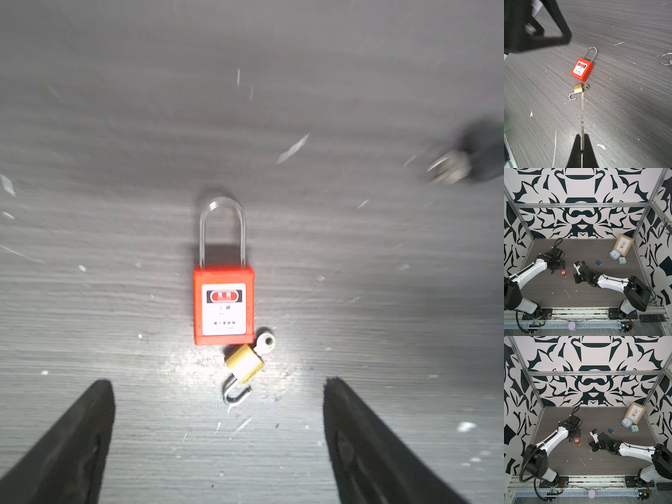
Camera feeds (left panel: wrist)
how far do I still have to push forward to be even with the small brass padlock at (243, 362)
Around 8.0 cm forward.
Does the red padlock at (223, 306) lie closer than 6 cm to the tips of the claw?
no
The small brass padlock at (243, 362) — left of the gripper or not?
no
